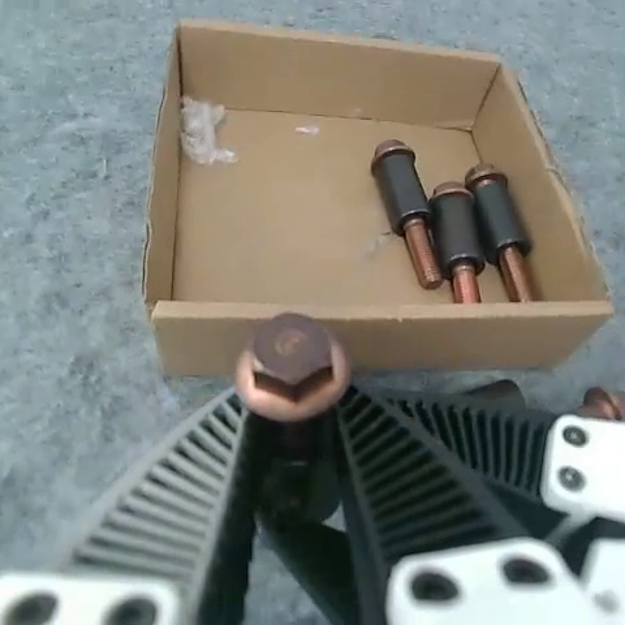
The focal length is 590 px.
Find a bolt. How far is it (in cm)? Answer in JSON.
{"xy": [292, 363], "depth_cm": 10.4}
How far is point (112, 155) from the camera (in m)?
0.27
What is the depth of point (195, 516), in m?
0.09
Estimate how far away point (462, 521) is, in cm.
8.3
